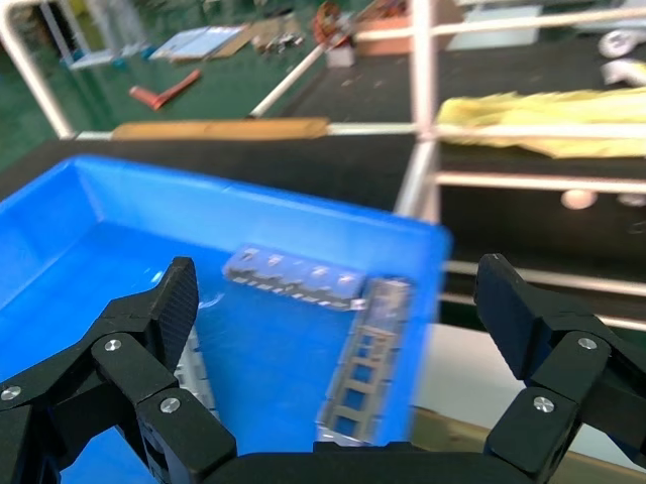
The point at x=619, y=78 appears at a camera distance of 1.01 m.
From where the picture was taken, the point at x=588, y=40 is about 1.27 m away.
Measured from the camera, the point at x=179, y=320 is 0.14 m away.
